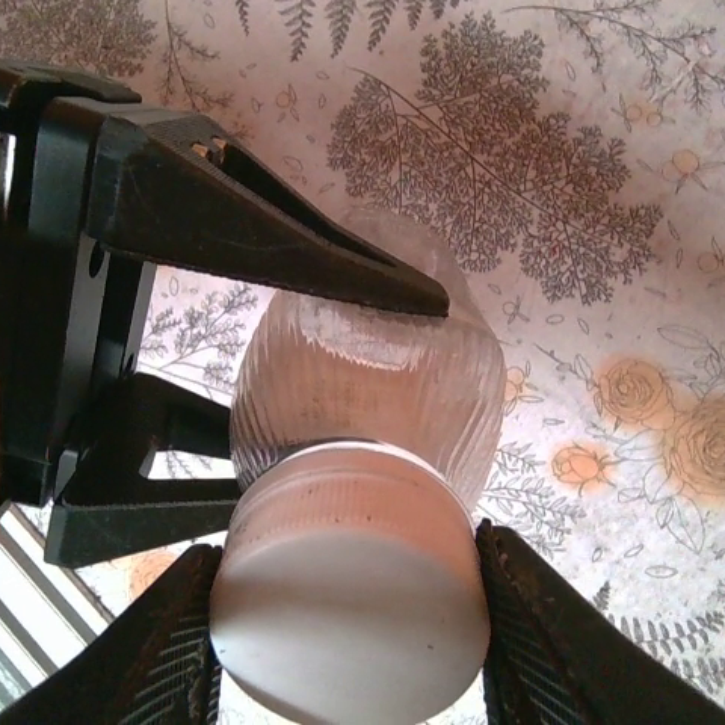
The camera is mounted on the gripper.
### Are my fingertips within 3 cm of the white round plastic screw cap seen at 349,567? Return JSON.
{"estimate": true}

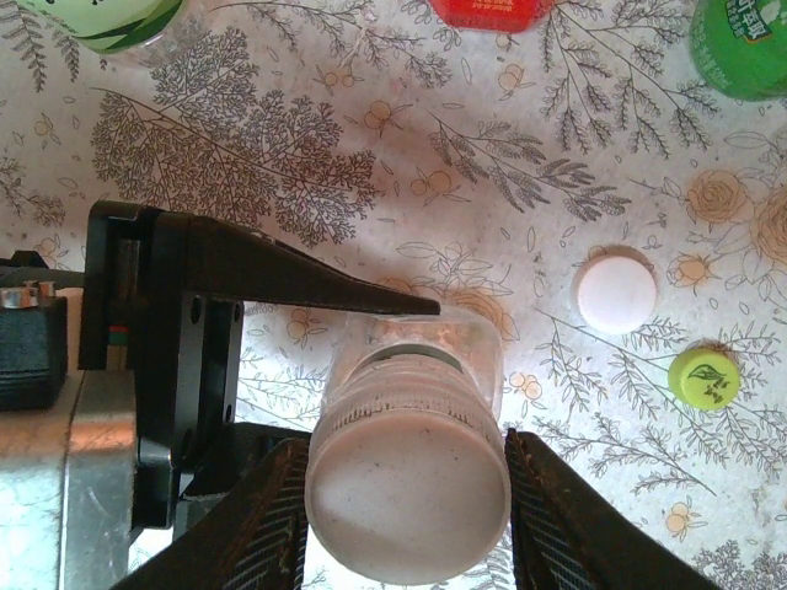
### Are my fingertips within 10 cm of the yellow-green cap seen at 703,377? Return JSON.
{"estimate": false}

